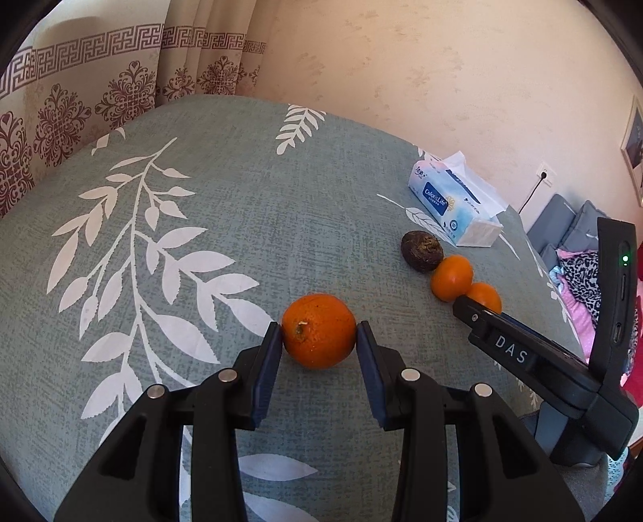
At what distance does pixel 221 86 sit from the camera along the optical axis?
495 mm

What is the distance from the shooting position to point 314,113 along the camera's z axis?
0.36 metres

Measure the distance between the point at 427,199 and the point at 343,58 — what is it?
0.82 m

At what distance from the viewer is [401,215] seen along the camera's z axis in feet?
0.86

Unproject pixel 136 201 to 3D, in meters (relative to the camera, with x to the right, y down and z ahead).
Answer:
(-0.156, -0.055, 0.165)

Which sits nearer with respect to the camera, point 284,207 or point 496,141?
point 284,207

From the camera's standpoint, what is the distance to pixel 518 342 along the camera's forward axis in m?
0.10

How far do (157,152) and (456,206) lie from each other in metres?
0.35

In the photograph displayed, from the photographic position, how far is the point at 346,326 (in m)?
0.12

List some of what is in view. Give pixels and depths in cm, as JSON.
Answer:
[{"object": "grey leaf-print tablecloth", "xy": [201, 225], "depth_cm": 17.4}]

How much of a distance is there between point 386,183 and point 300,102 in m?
0.78

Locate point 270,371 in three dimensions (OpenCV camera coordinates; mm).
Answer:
(-19, 42, 91)

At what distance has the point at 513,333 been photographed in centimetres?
10.1

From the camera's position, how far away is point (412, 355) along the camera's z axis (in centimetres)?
15.5

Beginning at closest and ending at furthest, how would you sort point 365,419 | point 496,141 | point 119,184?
point 365,419
point 119,184
point 496,141

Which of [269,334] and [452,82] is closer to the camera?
[269,334]

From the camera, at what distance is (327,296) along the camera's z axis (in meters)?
0.12

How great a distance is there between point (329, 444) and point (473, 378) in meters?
0.12
